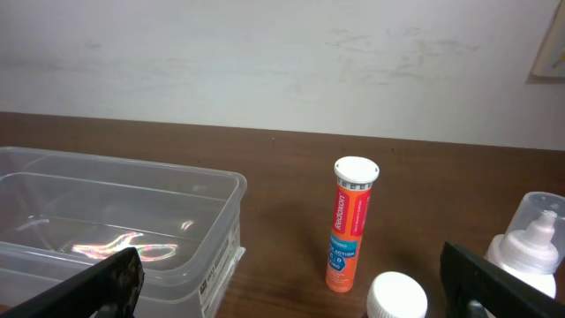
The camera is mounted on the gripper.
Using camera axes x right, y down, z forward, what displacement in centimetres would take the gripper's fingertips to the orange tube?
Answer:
(5.9, 2.0, 14.2)
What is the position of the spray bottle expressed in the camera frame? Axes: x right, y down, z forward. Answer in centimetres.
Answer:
(16.0, 5.2, 18.1)
